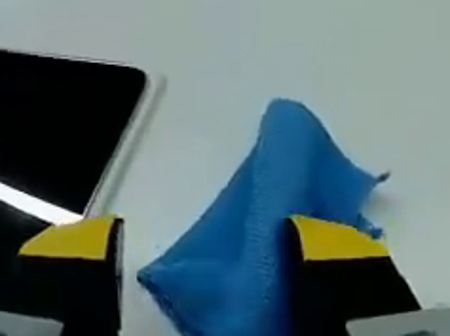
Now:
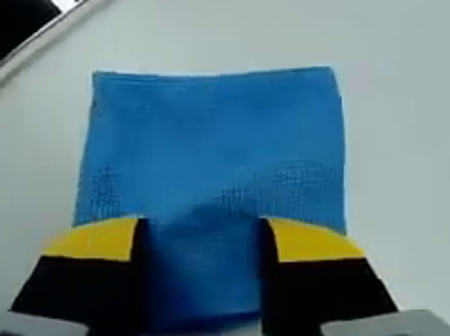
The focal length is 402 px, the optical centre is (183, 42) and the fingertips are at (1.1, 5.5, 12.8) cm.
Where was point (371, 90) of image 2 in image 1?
[365, 123]
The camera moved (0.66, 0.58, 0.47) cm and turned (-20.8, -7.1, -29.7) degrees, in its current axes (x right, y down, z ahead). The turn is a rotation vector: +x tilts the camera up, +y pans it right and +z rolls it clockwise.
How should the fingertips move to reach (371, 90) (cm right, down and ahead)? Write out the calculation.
Match in image 1: (365, 123)
Lens distortion: too large to triangulate
Depth: about 16.3 cm
Right of the camera: about 8.3 cm
Down from the camera: about 2.1 cm
Offset = (right, down, depth) - fingertips = (8.3, 2.1, 16.3) - (1.1, 5.5, 12.8) = (7.2, -3.4, 3.5) cm
Between the fingers? no
